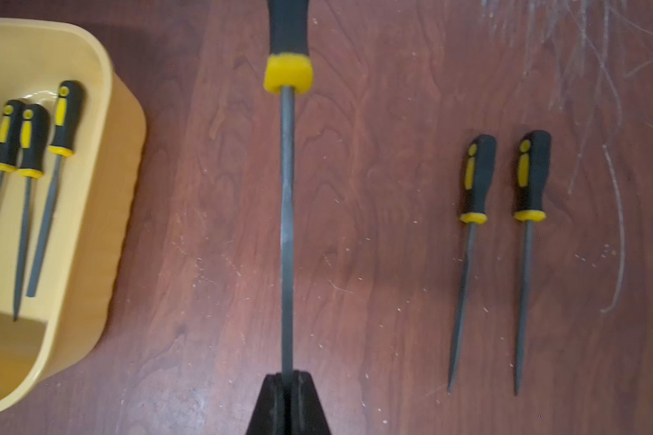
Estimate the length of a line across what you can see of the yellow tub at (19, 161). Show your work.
True size ≈ 24.6 cm
Edges: (19, 19), (19, 399)
Apparent size = 399 - 19 = 380 px
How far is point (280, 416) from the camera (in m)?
0.07
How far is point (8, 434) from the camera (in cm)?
23.0
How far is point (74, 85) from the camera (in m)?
0.25
